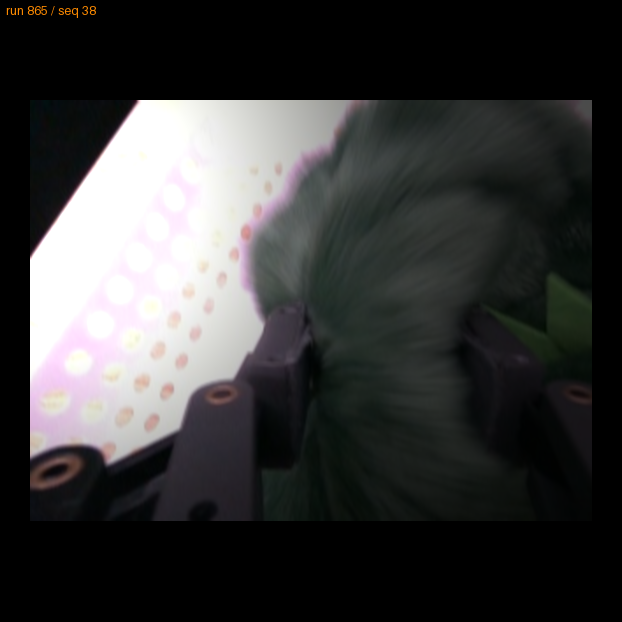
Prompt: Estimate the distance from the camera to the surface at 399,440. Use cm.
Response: 7.9cm

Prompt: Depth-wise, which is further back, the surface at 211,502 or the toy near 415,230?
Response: the toy near 415,230

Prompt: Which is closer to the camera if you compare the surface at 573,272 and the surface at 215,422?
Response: the surface at 215,422

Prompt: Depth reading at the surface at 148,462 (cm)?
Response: 6.7cm

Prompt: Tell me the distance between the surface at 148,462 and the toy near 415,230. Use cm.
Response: 7.1cm

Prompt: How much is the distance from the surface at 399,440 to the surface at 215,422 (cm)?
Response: 3.8cm

